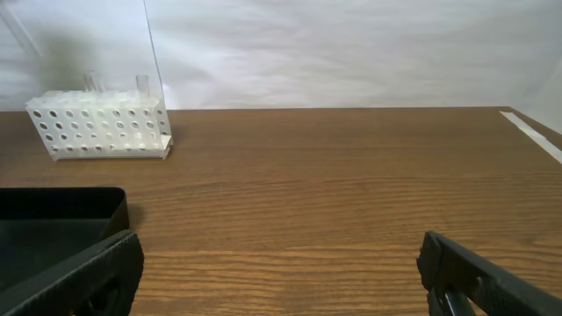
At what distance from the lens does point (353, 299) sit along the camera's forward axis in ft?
0.857

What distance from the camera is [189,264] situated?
0.950 ft

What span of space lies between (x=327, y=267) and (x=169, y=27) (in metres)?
0.500

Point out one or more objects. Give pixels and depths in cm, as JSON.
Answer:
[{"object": "rack", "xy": [101, 127], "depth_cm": 42.3}, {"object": "tray", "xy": [61, 219], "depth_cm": 33.3}]

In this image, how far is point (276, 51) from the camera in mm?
562

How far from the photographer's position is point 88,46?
538mm

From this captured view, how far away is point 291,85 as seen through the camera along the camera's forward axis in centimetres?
60.1

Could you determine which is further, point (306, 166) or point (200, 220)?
point (306, 166)

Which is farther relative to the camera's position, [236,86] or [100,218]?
[236,86]

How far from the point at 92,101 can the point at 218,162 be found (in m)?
0.201

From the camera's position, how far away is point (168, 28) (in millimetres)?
530

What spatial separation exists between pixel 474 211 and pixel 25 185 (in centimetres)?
60.2

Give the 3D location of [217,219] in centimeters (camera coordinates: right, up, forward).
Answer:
(-7.7, -7.0, 34.5)

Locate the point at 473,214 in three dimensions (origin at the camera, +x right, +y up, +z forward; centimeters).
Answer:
(24.2, -6.8, 35.7)

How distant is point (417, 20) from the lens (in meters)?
0.540

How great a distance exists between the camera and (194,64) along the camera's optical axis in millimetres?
569

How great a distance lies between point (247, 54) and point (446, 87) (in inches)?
17.01

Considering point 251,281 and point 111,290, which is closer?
point 111,290
